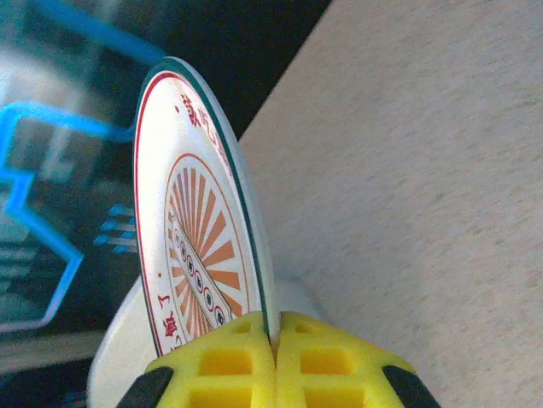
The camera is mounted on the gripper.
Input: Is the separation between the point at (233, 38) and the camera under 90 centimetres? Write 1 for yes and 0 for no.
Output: 1
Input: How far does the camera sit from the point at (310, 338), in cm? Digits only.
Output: 7.4
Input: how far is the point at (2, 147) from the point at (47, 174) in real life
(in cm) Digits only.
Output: 5.8
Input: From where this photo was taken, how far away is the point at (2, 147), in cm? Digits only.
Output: 39.5
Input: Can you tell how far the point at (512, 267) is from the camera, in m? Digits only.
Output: 0.259
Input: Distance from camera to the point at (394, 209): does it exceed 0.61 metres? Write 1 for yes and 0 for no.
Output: 0
